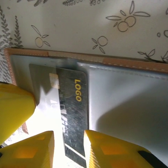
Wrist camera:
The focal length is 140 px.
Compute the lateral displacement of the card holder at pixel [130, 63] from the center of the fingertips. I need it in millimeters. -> right 31
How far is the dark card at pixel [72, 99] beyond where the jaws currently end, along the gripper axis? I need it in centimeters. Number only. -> 2.1
